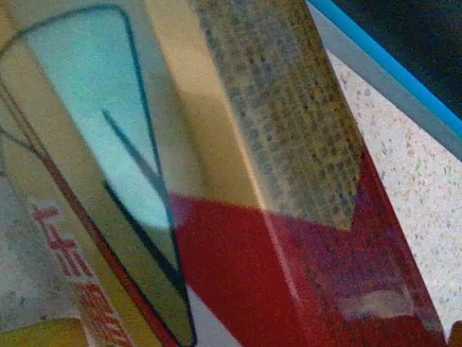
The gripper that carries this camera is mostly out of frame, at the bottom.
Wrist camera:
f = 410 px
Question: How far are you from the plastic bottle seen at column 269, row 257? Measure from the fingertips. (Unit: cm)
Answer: 4.0 centimeters

